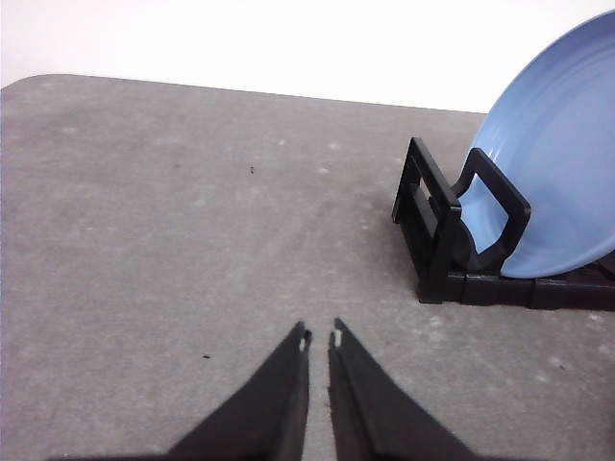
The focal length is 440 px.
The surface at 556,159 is 3.4 inches above the table.
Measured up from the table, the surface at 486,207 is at 1.5 inches.
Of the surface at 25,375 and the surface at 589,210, the surface at 25,375 is lower.
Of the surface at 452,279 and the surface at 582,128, the surface at 452,279 is lower.
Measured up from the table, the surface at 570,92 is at 5.1 inches.
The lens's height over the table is 8.1 inches.
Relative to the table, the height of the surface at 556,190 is 2.8 inches.
